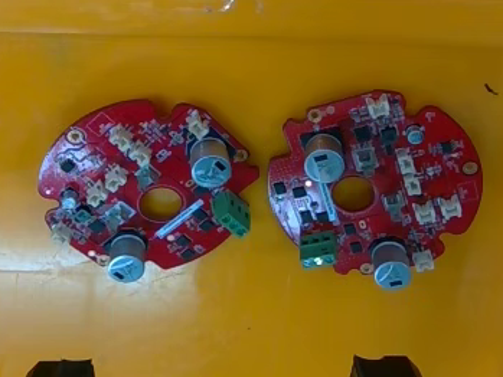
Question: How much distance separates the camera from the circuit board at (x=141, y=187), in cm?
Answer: 24.7

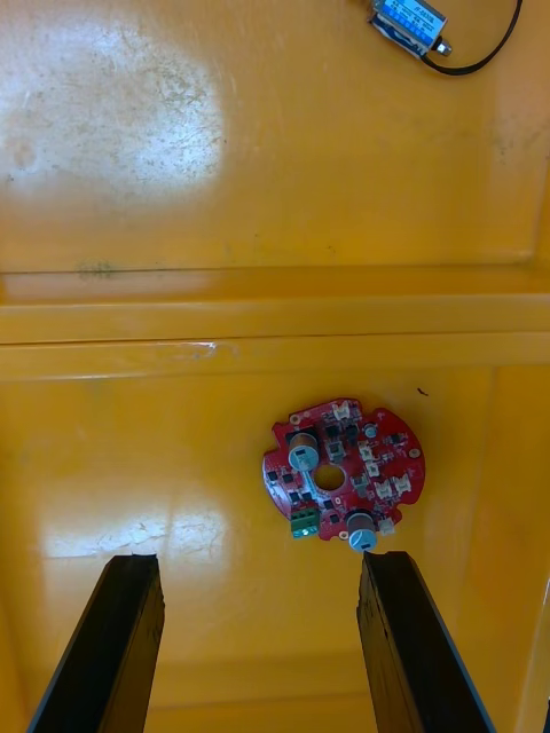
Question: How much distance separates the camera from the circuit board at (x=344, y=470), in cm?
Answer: 25.8

